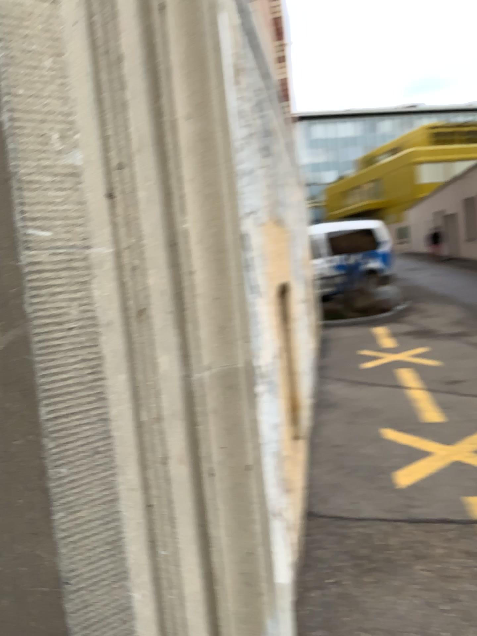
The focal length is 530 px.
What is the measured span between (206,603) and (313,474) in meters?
2.94

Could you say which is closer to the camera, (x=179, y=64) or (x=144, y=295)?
(x=144, y=295)

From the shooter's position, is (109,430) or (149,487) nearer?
(109,430)

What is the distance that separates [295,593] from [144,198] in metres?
2.14

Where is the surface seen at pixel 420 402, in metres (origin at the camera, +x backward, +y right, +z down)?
(-4.55, 1.56, 0.78)

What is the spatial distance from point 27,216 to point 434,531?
2.73 metres

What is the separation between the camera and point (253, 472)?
54 cm

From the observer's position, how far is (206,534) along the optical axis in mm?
511

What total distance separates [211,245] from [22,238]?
22 centimetres

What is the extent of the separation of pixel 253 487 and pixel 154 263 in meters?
0.26

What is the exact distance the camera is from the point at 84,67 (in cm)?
39

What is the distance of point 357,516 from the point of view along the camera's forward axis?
2.77 metres

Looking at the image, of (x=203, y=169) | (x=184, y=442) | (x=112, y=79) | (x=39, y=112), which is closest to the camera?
(x=39, y=112)

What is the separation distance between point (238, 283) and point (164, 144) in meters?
0.15

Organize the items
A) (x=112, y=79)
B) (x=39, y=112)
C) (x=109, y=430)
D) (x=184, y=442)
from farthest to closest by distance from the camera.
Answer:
(x=184, y=442) → (x=112, y=79) → (x=109, y=430) → (x=39, y=112)

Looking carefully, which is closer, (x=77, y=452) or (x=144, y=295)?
(x=77, y=452)

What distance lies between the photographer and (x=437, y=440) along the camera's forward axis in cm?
370

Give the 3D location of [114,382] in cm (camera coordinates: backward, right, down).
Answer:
(-39, -9, 5)

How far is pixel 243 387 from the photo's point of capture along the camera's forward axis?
0.54 m

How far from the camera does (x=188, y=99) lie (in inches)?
19.7

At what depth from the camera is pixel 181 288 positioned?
50 centimetres

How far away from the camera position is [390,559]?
2389 millimetres

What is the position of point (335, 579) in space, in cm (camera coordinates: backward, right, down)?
(-227, 42, 114)
